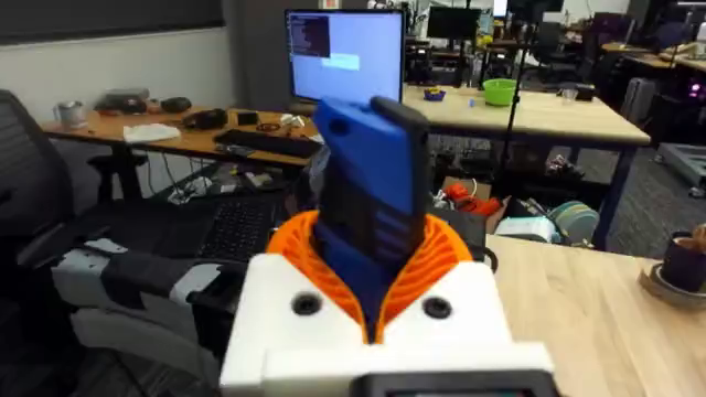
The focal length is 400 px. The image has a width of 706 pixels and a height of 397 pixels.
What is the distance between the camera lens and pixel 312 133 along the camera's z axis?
5.742ft

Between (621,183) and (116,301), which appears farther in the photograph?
(621,183)

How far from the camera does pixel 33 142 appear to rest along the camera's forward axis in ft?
4.957

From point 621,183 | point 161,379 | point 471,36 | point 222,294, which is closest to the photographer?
point 222,294

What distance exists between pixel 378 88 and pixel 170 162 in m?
1.929

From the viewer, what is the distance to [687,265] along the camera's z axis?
68.8cm

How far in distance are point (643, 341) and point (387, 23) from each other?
110.1 centimetres

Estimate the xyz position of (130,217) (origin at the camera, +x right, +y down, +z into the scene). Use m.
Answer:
(-0.942, 0.107, 1.676)

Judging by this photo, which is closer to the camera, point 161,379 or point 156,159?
point 161,379

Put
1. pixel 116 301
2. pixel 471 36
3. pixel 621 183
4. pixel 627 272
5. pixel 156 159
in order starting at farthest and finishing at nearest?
pixel 471 36, pixel 156 159, pixel 621 183, pixel 627 272, pixel 116 301

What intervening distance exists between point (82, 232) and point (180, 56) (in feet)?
5.033

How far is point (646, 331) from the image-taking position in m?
0.642

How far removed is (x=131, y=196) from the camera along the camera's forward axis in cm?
202.3

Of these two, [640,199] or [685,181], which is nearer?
[640,199]

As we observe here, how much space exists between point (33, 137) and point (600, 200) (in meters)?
2.578

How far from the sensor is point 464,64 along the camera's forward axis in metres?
4.706

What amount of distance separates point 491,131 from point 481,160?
2.331 ft

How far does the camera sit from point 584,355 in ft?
1.931

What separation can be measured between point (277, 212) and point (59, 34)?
174.7 centimetres

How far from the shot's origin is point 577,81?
5.283m

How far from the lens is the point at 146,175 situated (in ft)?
8.505

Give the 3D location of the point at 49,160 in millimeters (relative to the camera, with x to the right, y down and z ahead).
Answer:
(-1191, -123, 1556)

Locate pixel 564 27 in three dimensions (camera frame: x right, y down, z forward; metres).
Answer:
(3.176, -2.539, 6.180)
